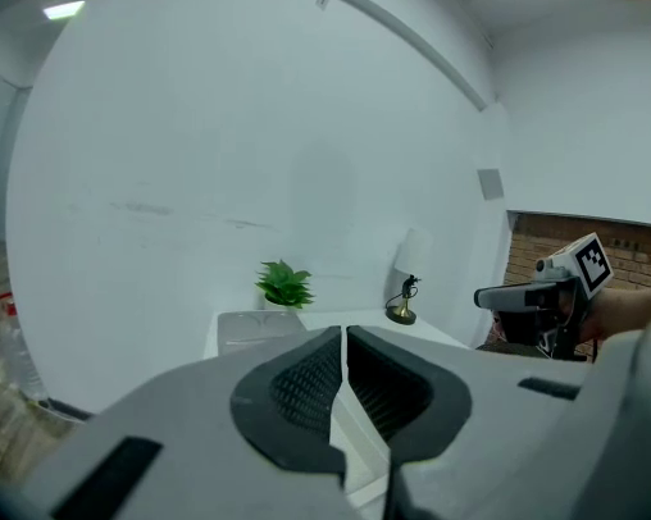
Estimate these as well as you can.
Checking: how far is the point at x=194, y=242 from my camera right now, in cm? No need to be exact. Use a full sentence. The estimated depth of the point at x=194, y=242 from the camera is 53 cm.
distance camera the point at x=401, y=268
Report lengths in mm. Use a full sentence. In this image, the depth of the point at x=401, y=268 is roughly 746 mm.
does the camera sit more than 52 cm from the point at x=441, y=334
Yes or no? Yes
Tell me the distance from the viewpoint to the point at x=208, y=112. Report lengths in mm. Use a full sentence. Looking through the camera, the point at x=208, y=112 is about 435 mm away.
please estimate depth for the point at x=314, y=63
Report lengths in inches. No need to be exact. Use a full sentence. The point at x=314, y=63 lies at roughly 19 in from the camera.
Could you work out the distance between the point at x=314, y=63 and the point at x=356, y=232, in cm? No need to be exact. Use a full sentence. The point at x=314, y=63 and the point at x=356, y=232 are 67 cm apart.
